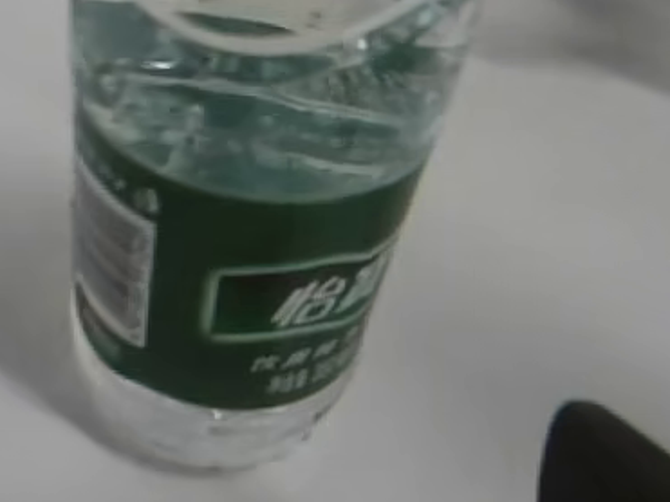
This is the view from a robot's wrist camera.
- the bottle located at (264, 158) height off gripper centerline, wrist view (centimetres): 3.4 up
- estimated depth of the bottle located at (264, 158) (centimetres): 12.5
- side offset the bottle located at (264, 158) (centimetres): 0.3 right
